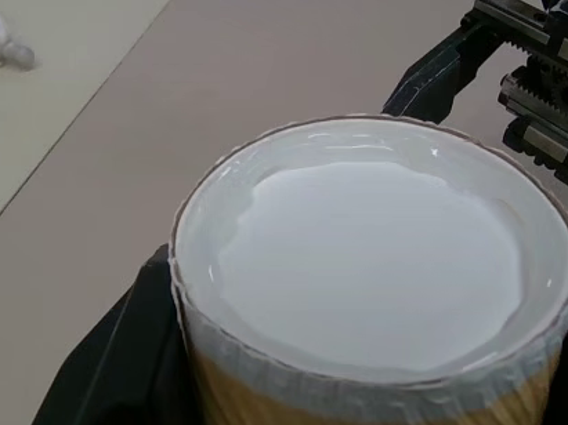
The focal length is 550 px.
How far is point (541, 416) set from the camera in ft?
0.230

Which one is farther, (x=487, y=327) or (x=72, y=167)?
(x=72, y=167)

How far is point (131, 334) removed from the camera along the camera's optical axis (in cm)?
6.7

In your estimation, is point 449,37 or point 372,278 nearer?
point 372,278

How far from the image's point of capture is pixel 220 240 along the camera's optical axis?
0.074 meters

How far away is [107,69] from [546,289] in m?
0.386

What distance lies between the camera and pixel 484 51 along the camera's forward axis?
0.194m

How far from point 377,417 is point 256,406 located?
1.4 centimetres

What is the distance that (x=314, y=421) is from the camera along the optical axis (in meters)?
0.059

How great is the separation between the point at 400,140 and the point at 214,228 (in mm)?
33

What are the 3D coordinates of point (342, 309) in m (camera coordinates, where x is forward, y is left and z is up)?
(0.066, -0.007, -0.012)

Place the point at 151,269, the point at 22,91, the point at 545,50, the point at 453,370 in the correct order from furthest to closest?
the point at 22,91
the point at 545,50
the point at 151,269
the point at 453,370

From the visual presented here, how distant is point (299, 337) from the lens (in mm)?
62

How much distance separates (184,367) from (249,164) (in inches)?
1.23

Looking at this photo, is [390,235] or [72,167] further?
[72,167]

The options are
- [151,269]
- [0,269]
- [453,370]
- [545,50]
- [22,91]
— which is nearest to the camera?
[453,370]

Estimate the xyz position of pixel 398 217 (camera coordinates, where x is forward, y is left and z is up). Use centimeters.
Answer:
(7.7, -1.6, -0.1)

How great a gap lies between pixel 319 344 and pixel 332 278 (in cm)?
1.1

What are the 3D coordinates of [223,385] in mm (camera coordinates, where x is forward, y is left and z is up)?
(65, 7, -21)

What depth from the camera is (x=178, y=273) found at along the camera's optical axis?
6.9 cm

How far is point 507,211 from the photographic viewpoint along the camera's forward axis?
0.250 ft

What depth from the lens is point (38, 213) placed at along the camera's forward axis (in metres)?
0.291

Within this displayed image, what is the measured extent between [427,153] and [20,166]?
288 millimetres
